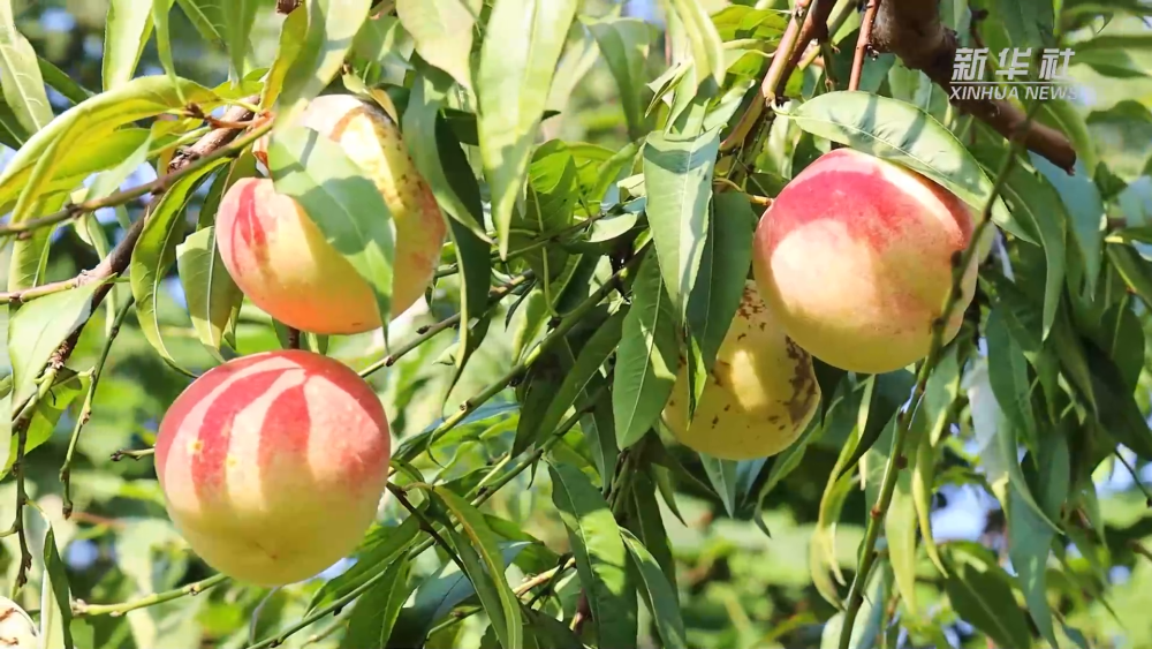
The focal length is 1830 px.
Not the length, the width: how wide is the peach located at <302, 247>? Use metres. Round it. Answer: 0.07 metres.
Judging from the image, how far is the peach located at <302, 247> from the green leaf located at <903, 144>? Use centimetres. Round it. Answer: 20 centimetres.
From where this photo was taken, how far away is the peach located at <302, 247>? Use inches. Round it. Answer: 22 inches.
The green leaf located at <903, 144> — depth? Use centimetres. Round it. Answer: 60 centimetres.
